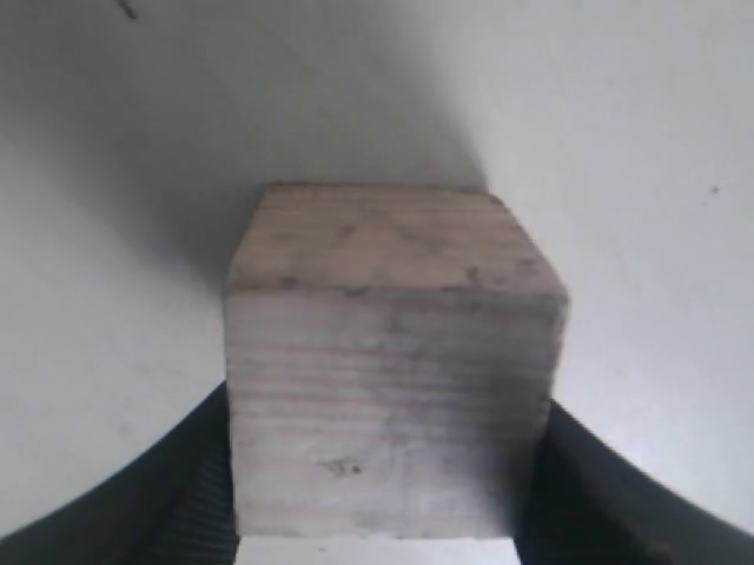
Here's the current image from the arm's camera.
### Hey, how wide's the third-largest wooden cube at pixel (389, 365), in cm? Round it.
Close to 5 cm.

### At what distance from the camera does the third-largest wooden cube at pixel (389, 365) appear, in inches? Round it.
It's roughly 3 in from the lens.

